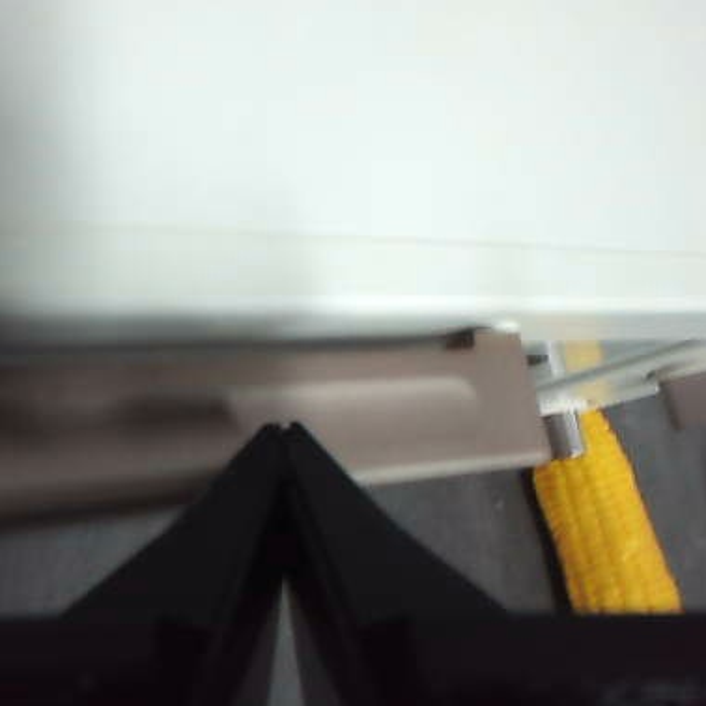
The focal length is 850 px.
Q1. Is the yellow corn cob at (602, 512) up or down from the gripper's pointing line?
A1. down

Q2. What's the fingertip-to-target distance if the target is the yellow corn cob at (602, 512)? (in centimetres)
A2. 30.2 cm

